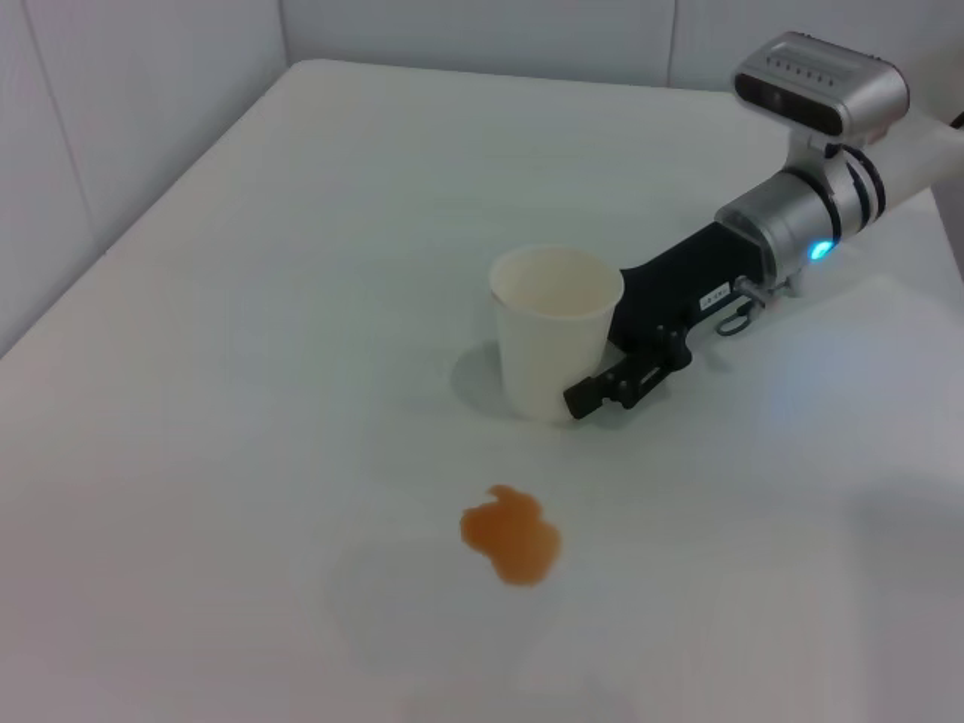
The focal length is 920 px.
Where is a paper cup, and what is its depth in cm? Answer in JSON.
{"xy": [558, 294], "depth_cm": 51.9}
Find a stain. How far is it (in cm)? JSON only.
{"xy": [506, 527], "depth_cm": 46.6}
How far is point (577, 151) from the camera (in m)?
0.80
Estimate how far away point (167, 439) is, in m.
0.51
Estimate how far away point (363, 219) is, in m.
0.70
